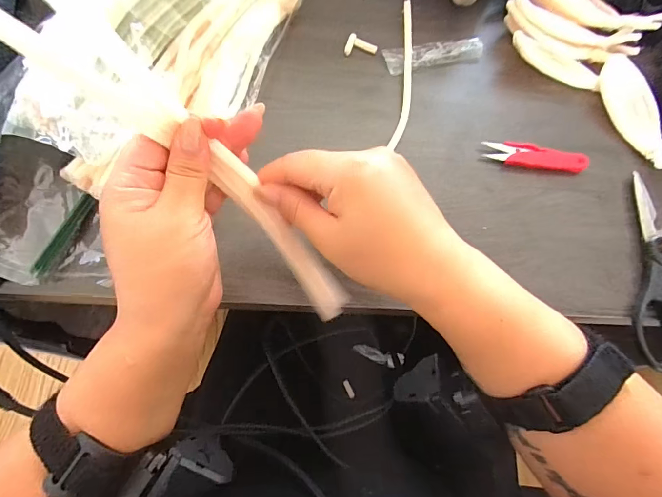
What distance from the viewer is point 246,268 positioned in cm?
31.7

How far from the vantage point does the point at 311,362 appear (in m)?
0.530

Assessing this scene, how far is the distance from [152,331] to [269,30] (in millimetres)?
330

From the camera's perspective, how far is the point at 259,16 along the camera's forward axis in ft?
1.262

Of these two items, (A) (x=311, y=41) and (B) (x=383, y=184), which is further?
(A) (x=311, y=41)

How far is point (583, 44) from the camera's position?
0.440m

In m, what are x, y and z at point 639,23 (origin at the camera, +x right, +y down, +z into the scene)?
(0.344, -0.251, 0.422)

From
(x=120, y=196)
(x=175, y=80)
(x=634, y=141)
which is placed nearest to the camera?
(x=120, y=196)

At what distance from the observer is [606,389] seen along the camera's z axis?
0.672 feet

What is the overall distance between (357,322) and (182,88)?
1.154 ft

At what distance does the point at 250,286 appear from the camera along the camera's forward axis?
31.5 cm

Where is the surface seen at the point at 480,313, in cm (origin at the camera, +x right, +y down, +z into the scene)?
(8.1, 3.5, 20.5)

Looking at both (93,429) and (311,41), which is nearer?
(93,429)

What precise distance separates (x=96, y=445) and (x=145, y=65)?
27.7 cm

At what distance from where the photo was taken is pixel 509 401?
22.3 cm

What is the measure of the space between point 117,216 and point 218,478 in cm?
16.1

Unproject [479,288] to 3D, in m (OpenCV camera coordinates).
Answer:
(0.082, 0.022, 0.210)

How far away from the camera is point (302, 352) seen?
530mm

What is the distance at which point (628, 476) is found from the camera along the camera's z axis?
20.2 cm

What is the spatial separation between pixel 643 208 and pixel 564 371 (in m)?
0.256

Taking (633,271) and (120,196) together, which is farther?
(633,271)

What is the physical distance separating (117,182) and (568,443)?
286 millimetres

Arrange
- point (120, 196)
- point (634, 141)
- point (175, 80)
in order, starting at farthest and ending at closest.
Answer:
point (634, 141) → point (175, 80) → point (120, 196)
